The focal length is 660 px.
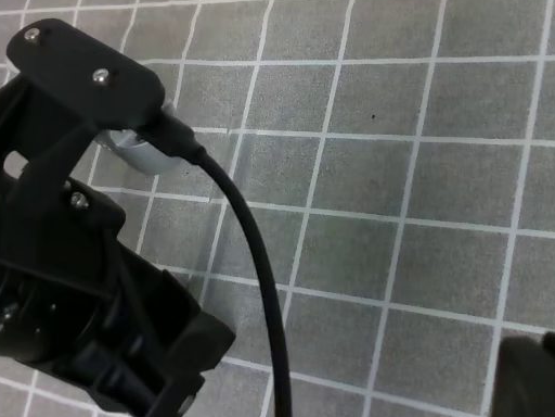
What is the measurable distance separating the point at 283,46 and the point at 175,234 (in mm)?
113

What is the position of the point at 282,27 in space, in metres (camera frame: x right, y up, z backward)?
(0.003, 0.095, -0.355)

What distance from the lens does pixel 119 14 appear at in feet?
1.357

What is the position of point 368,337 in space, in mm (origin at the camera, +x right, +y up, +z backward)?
(40, -56, -285)

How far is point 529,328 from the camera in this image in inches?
10.12

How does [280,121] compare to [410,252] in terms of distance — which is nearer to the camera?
[410,252]

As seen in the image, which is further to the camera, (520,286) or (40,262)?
(520,286)

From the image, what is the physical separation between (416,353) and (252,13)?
204mm

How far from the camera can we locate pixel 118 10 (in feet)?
1.360

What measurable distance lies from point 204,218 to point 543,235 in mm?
164

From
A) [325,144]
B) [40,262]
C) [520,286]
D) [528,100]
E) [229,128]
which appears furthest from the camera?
[229,128]

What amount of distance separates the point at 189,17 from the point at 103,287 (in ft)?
0.696

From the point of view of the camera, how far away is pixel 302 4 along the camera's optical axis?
13.89 inches

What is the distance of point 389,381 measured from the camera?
10.82 inches

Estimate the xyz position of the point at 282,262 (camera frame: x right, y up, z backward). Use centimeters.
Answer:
(0.2, -2.6, -31.4)

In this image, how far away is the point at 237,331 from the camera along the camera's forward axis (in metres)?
0.313

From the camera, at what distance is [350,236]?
0.303 meters

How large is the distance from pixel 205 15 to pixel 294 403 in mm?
221

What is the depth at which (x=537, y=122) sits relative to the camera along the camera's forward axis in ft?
0.918

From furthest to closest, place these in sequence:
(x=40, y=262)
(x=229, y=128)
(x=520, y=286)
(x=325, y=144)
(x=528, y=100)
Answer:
(x=229, y=128) > (x=325, y=144) > (x=528, y=100) > (x=520, y=286) > (x=40, y=262)

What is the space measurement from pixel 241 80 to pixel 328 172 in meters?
0.078

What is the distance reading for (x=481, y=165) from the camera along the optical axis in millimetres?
285

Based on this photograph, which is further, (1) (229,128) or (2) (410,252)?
(1) (229,128)
